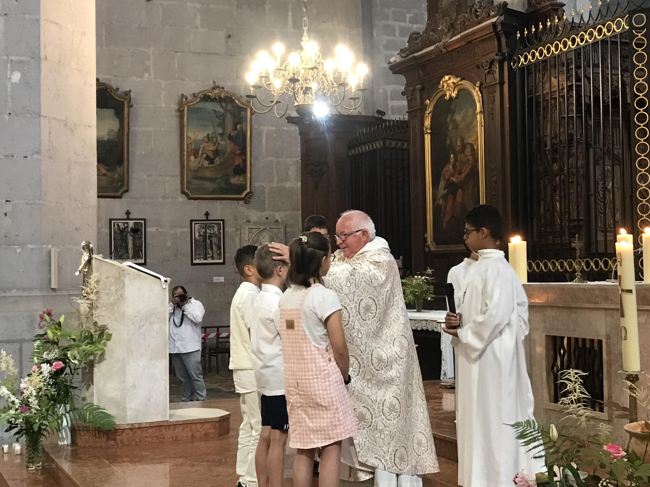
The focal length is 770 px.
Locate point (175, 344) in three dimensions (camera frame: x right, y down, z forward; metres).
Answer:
(-1.91, 1.29, 9.79)

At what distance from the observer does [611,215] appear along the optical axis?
7957 millimetres

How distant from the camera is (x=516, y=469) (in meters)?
3.96

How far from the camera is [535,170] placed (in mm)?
8781

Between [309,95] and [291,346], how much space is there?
318 inches

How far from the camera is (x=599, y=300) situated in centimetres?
446

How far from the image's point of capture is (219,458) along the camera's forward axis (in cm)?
574

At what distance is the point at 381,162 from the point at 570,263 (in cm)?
563

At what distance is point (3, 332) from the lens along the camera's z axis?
6746 mm

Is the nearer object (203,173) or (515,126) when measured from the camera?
(515,126)

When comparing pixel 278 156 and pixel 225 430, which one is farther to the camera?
pixel 278 156

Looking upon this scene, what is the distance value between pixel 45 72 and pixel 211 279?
833cm

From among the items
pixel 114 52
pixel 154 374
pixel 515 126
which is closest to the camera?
pixel 154 374

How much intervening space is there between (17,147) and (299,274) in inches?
170

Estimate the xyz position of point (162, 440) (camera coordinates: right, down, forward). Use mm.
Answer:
(-1335, 1618, 6316)

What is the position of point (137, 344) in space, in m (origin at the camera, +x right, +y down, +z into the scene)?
(-1.51, 0.81, 6.20)

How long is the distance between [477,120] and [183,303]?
4.55 metres

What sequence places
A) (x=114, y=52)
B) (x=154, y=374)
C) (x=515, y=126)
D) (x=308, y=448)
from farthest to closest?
1. (x=114, y=52)
2. (x=515, y=126)
3. (x=154, y=374)
4. (x=308, y=448)

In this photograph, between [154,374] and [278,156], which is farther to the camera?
[278,156]

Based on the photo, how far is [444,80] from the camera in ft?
33.9

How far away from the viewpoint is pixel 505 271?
13.2 ft

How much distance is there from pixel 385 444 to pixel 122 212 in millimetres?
11561

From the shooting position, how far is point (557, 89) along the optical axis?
8281 mm
